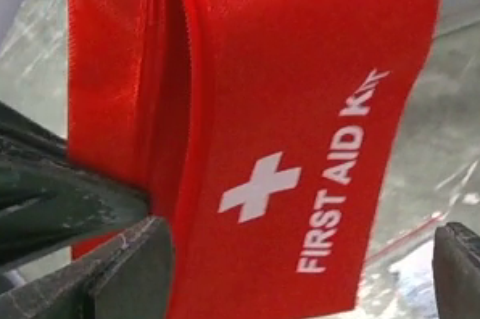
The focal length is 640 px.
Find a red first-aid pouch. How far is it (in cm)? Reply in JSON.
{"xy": [240, 95], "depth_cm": 20.4}
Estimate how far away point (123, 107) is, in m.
0.20
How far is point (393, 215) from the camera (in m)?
0.39
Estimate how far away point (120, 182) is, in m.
0.23
